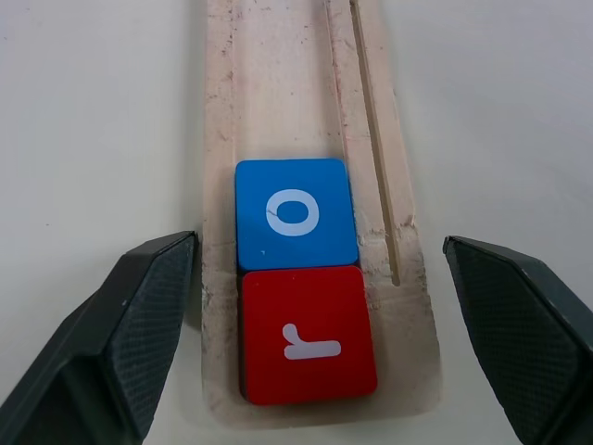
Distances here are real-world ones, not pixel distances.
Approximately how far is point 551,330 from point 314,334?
48 mm

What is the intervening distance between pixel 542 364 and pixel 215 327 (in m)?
0.069

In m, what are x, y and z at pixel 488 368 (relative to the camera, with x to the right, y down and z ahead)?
(0.043, 0.032, 0.080)

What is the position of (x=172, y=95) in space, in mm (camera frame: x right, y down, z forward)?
(-41, -44, 120)

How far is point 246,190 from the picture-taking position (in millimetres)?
98

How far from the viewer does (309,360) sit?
84 millimetres

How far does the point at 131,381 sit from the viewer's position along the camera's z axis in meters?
0.062

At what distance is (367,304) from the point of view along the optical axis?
0.095 metres

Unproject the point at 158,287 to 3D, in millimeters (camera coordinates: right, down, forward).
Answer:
(-28, 13, 73)

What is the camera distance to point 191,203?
0.359 ft

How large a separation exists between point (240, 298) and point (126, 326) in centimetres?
3.4

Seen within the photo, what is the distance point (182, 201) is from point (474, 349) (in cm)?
8.8

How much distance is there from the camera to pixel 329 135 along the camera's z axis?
113mm

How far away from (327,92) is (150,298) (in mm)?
85

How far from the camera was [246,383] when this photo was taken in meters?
0.084

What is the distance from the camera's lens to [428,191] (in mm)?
119

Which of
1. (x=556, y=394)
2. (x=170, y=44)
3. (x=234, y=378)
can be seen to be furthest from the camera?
(x=170, y=44)

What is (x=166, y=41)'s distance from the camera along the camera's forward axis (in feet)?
0.416

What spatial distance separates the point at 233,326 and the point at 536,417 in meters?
0.065

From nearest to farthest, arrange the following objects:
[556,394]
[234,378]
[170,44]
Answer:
[556,394] → [234,378] → [170,44]

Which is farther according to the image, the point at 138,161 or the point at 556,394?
the point at 138,161

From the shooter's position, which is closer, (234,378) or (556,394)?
(556,394)
